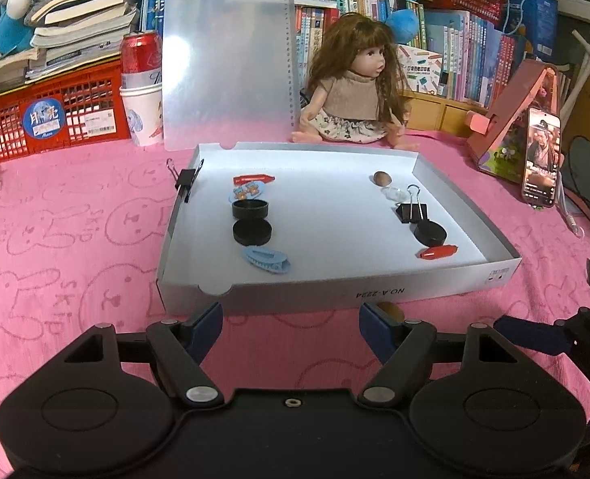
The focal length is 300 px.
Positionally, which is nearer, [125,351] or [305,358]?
[125,351]

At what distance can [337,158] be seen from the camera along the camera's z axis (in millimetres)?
384

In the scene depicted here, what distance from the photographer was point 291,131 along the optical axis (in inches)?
18.64

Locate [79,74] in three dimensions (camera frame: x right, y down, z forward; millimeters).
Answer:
(-361, -275, 352)

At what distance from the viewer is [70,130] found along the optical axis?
0.417 metres

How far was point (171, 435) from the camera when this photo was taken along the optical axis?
0.046 m

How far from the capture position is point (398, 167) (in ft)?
1.324

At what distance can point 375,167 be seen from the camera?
1.303 ft

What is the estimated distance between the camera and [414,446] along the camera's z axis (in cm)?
4.3

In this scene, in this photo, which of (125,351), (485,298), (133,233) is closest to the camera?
(125,351)

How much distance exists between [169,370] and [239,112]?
1.472 feet

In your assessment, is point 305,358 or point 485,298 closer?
point 305,358

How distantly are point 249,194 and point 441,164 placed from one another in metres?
0.360

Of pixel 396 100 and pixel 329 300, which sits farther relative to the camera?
pixel 396 100

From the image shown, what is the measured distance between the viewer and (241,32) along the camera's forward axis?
41.0 cm

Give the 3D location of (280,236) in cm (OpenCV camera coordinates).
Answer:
(-1.3, -0.3, 27.1)

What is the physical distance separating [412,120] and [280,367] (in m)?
0.594

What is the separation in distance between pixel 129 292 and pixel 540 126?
624 mm

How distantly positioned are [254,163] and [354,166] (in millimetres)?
133

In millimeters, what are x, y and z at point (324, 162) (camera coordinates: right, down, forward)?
(38, -99, 382)

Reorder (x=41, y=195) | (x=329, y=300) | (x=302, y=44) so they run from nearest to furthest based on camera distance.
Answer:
(x=329, y=300) → (x=41, y=195) → (x=302, y=44)

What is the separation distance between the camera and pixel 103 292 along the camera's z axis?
200 millimetres

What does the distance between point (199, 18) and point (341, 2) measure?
28.0cm
